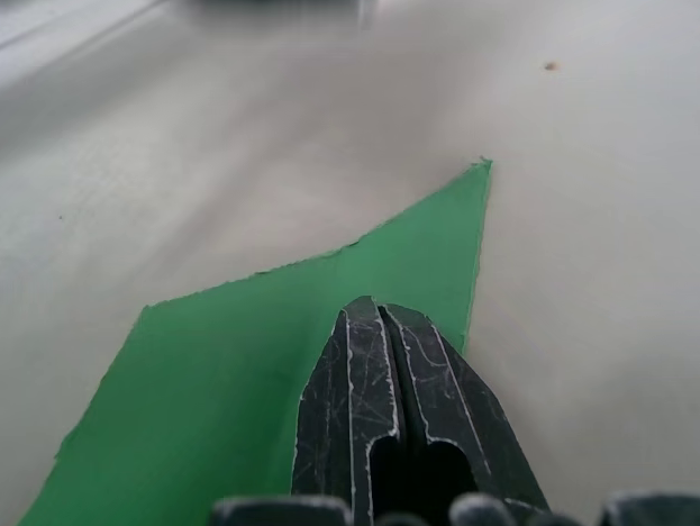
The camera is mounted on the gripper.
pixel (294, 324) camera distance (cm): 10.7
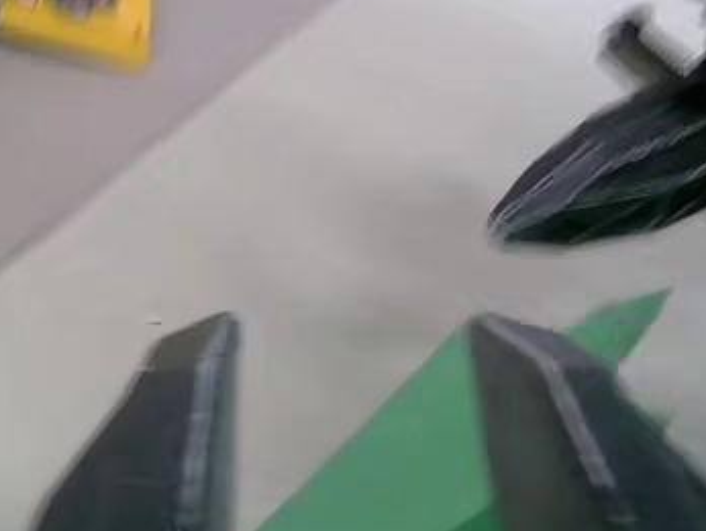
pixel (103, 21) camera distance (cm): 34.3
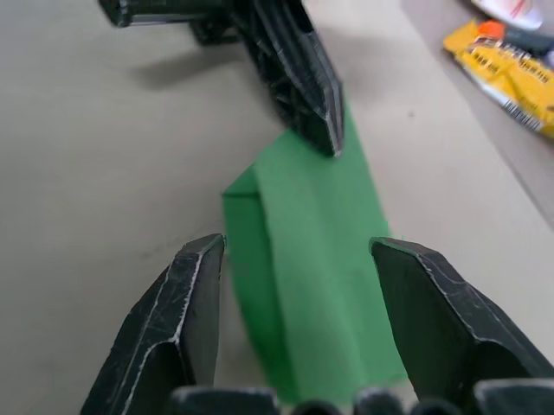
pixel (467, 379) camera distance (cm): 6.1
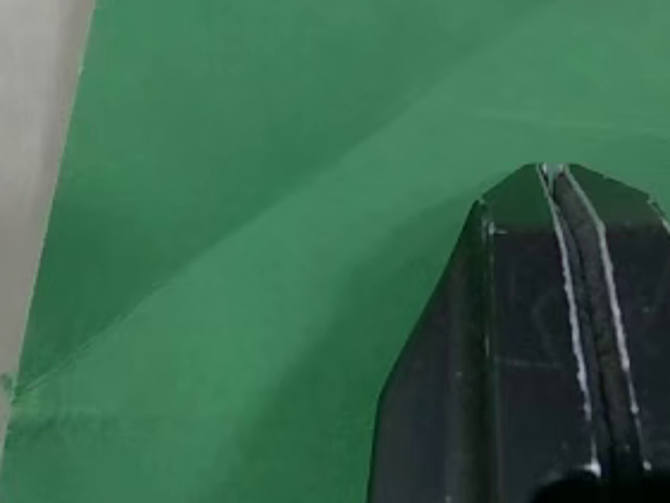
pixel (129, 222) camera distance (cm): 9.0
